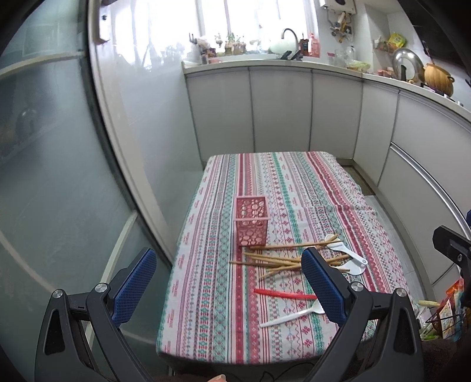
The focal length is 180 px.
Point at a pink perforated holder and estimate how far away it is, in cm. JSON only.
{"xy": [250, 220], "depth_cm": 37.3}
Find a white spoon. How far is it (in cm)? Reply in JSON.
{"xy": [316, 308], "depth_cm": 28.1}
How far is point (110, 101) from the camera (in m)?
0.255
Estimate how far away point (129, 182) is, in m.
0.343
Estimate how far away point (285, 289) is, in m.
0.333
